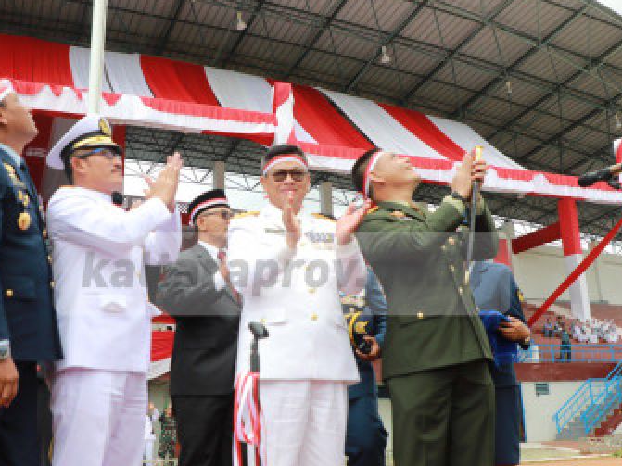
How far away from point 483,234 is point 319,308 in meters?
0.69

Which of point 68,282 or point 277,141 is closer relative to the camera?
point 68,282

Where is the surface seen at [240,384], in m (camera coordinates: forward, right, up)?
(2.20, -0.23, -0.49)

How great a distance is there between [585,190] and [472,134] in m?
4.49

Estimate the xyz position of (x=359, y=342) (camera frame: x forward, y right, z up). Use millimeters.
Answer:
(2811, 196, -448)

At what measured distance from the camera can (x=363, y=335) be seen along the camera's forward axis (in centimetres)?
282

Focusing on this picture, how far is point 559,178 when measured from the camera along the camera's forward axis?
1245 centimetres

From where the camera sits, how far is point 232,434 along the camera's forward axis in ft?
9.43

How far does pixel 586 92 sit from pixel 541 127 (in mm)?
1976

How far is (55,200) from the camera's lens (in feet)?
7.44

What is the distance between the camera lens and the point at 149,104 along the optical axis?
969 cm

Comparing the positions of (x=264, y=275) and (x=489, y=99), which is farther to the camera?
(x=489, y=99)

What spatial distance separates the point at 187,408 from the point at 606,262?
26.2m

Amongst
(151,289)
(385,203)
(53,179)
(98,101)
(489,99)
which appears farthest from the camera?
(489,99)

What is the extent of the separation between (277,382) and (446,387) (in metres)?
0.58

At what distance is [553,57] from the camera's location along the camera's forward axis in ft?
51.2

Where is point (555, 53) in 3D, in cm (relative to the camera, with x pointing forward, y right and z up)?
(1535, 547, 404)

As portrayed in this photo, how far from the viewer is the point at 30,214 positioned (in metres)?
2.09

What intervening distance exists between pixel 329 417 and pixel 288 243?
571 millimetres

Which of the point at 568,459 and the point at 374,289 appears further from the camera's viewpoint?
the point at 568,459

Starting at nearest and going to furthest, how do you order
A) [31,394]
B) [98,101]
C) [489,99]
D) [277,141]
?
[31,394] → [98,101] → [277,141] → [489,99]

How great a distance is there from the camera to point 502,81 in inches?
654

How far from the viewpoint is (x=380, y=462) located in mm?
3180
